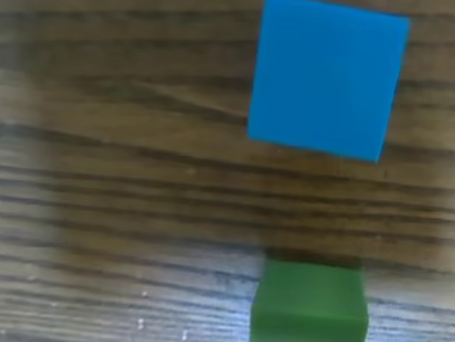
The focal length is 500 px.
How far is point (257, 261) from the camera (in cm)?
13.4
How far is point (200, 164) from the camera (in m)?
0.126
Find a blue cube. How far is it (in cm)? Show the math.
Pixel: (330, 45)
Opposite edges: (312, 148), (338, 7)
Apparent span = √((338 − 312)² + (148 − 7)²) = 143 px
Physical span ≈ 2.5 cm
Distance = focal length × physical span ÷ apparent span = 500 × 2.5 ÷ 143 = 8.7 cm
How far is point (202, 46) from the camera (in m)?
0.116
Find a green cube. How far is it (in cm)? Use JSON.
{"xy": [310, 319], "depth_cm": 10.9}
